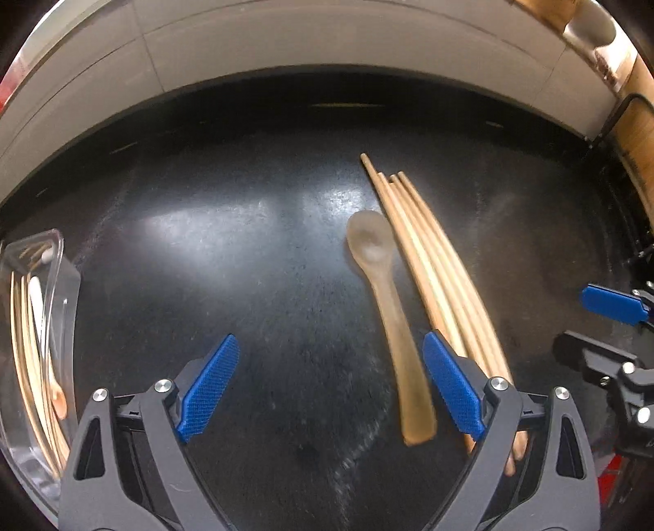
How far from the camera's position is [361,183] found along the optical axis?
0.174 metres

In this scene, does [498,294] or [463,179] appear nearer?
[498,294]

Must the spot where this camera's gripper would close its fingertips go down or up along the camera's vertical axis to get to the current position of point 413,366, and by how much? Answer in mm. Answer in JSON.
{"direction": "down", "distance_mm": 22}

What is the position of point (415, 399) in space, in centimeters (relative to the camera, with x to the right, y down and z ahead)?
(5.0, 7.5, 12.1)

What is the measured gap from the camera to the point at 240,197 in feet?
0.542

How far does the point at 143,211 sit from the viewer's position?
15.9cm

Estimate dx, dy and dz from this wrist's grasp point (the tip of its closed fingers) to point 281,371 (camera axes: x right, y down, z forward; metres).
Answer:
(-0.025, 0.023, -0.003)

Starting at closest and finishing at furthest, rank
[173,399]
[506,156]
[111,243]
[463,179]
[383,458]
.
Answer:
[173,399] < [383,458] < [111,243] < [463,179] < [506,156]

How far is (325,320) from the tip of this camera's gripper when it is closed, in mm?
9

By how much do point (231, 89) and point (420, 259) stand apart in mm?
217

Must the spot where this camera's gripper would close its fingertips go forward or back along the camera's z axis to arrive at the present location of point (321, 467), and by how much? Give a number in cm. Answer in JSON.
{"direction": "back", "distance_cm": 2.3}

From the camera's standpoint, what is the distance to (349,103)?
0.688 ft

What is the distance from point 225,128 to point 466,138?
0.239 m

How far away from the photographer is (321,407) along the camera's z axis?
4.77 inches

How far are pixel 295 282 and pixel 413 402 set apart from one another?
9.7 centimetres

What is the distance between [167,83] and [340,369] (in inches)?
11.13

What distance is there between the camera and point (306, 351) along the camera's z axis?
0.132m

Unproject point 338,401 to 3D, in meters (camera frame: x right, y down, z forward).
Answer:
(0.006, 0.074, 0.123)

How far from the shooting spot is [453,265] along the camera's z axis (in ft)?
0.484

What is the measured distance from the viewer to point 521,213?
17.8cm

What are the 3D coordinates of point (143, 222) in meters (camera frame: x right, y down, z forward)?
(-0.143, -0.033, 0.156)

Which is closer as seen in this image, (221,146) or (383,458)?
(383,458)

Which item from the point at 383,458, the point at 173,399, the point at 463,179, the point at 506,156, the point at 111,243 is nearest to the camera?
the point at 173,399

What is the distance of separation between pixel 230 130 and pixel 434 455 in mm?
294

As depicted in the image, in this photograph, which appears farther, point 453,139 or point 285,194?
point 453,139

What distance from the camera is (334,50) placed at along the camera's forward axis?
0.539ft

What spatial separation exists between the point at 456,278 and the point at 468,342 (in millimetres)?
41
